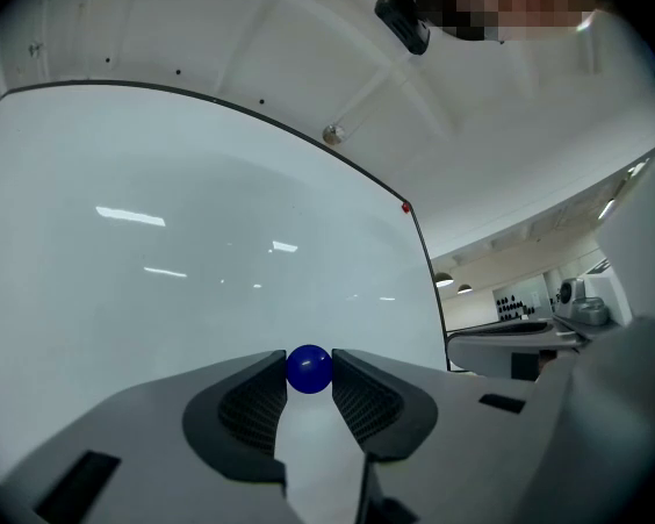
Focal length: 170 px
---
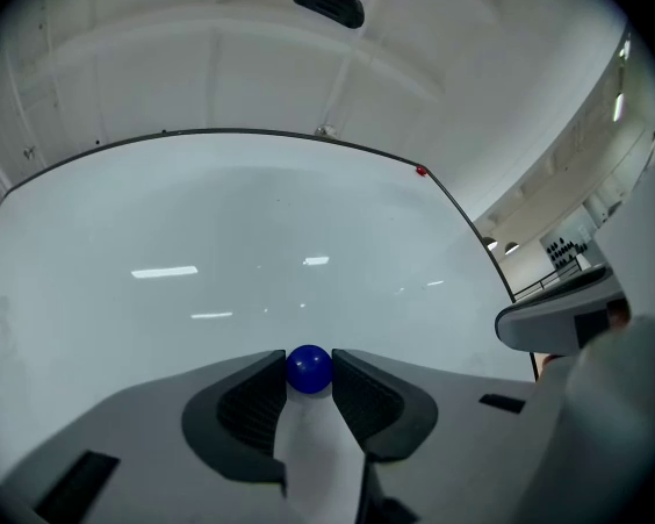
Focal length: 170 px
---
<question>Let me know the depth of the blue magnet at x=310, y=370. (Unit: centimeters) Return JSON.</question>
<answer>{"answer_cm": 9.4}</answer>
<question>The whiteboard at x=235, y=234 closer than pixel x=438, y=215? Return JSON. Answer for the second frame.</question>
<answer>{"answer": true}</answer>
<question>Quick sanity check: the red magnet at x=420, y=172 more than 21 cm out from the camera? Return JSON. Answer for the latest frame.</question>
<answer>{"answer": true}</answer>
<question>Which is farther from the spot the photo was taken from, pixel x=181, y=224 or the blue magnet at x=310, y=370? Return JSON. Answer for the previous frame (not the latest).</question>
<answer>{"answer": "pixel x=181, y=224"}</answer>
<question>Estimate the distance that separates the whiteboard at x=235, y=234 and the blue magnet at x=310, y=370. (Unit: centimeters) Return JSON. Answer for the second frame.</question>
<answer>{"answer_cm": 11.9}</answer>
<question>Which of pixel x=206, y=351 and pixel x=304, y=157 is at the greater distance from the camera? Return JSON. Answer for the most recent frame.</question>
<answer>{"answer": "pixel x=304, y=157"}</answer>
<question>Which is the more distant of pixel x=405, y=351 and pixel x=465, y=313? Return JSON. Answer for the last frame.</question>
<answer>{"answer": "pixel x=465, y=313"}</answer>
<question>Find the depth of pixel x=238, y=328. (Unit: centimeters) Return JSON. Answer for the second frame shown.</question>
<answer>{"answer_cm": 10.3}</answer>
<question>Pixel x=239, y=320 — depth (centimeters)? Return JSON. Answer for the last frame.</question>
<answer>{"answer_cm": 10.6}</answer>
